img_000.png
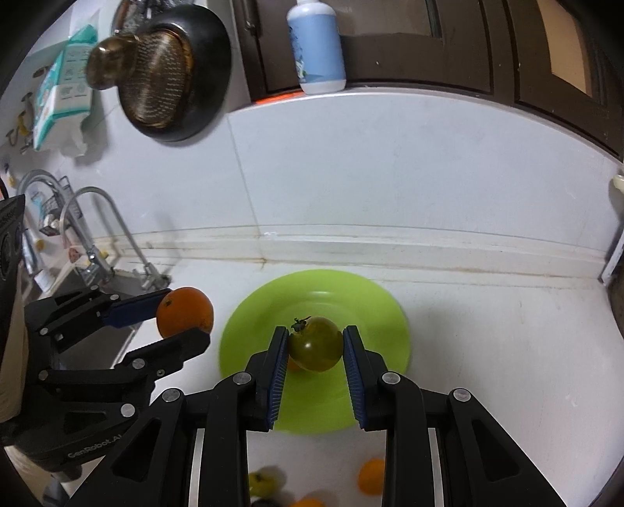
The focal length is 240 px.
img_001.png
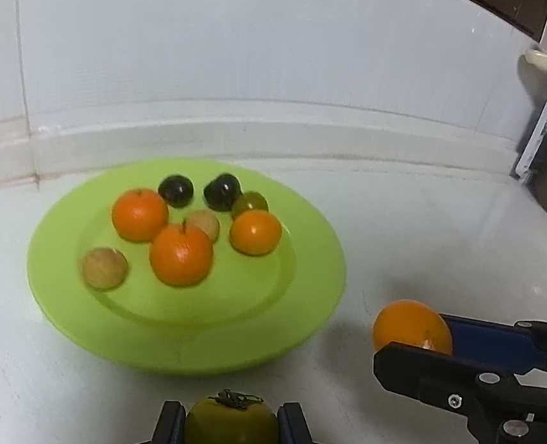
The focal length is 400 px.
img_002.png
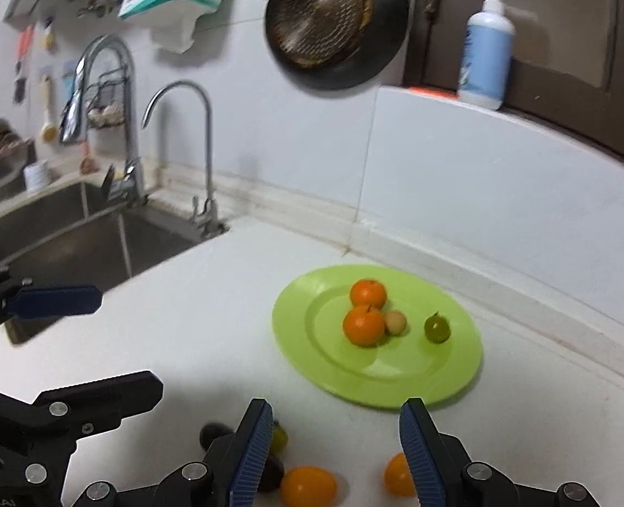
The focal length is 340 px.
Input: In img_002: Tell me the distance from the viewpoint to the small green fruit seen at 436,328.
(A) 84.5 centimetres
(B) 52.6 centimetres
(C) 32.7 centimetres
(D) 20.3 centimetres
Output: (C) 32.7 centimetres
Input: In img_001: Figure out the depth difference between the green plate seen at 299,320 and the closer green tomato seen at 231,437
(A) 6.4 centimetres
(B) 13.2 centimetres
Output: (B) 13.2 centimetres
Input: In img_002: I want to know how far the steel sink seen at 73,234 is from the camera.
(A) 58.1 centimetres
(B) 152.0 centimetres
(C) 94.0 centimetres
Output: (A) 58.1 centimetres
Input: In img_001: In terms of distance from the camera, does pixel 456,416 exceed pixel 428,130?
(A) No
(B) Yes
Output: (A) No
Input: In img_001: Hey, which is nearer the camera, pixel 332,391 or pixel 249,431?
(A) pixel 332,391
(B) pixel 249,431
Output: (B) pixel 249,431
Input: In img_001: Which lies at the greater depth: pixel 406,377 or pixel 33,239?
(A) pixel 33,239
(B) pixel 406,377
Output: (A) pixel 33,239
